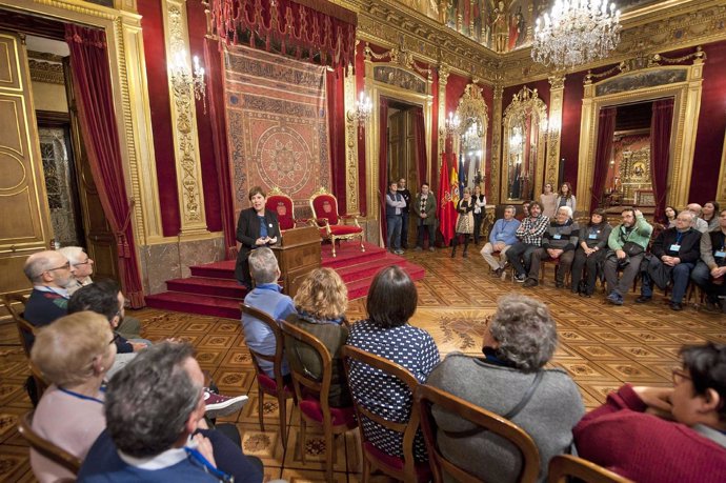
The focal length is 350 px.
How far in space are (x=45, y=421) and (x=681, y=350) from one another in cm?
177

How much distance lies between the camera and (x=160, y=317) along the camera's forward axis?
4.02 metres

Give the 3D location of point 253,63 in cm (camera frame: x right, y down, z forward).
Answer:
(-162, -263, 514)

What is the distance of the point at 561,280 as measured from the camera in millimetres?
5008

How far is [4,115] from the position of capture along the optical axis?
153 inches

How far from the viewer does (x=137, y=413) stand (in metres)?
0.74

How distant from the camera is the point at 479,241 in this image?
898cm

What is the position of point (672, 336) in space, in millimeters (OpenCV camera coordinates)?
(3011, 920, 3381)

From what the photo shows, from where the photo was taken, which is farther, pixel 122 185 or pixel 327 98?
pixel 327 98

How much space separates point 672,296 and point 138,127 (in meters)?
6.74

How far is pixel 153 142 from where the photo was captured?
14.3 ft

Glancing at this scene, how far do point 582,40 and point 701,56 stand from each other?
299 cm

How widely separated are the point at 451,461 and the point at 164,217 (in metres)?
4.61

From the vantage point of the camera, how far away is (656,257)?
14.2 feet

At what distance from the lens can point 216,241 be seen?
4996mm

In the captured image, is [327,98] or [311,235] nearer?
[311,235]

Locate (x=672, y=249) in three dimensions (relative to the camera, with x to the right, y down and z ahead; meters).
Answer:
(3.76, 0.10, 4.22)

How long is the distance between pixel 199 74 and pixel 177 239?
2160 millimetres

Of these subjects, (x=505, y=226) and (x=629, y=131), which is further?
(x=629, y=131)

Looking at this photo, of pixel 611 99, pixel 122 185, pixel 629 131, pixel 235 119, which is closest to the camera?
pixel 122 185

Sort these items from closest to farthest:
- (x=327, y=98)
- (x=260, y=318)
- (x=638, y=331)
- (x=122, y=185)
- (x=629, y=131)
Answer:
(x=260, y=318) → (x=638, y=331) → (x=122, y=185) → (x=327, y=98) → (x=629, y=131)

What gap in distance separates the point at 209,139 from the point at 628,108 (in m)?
9.48

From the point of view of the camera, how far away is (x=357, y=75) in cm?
637
